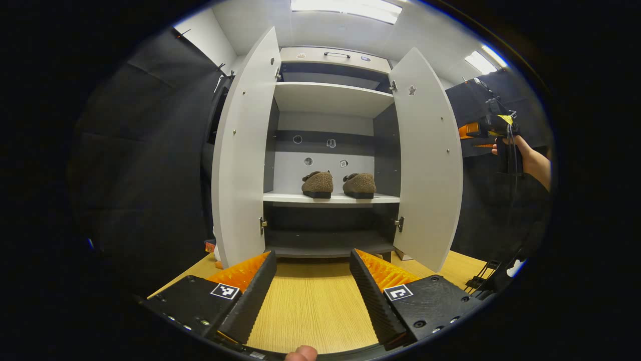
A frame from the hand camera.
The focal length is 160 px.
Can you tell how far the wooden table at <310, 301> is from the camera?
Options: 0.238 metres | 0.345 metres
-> 0.345 metres
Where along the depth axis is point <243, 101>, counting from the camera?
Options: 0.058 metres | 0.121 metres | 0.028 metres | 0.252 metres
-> 0.252 metres
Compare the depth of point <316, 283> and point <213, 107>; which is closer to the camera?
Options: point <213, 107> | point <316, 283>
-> point <316, 283>
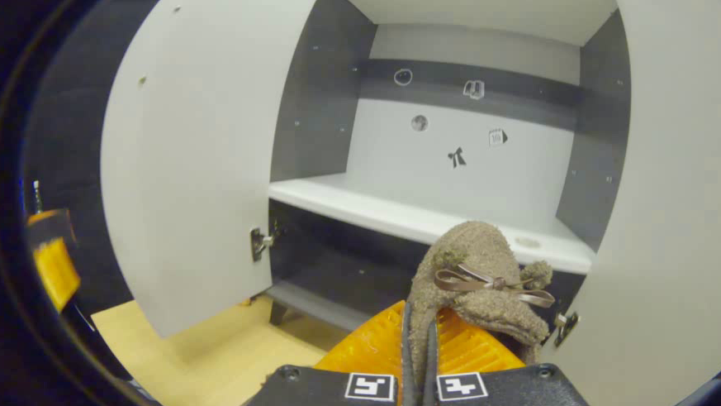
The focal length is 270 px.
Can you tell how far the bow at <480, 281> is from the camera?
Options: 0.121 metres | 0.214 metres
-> 0.121 metres
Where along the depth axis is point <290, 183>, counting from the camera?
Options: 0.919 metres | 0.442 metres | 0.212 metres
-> 0.442 metres
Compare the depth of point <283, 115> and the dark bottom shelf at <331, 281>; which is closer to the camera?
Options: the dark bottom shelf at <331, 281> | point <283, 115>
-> point <283, 115>
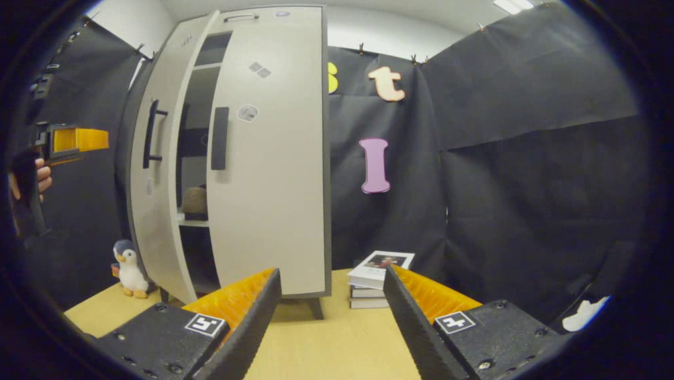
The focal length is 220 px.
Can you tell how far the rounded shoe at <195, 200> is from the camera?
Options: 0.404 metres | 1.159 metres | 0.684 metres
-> 0.404 metres
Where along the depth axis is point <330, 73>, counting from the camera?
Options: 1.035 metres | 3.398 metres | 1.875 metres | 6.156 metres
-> 1.035 metres
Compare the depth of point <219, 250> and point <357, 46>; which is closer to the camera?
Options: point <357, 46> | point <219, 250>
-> point <219, 250>
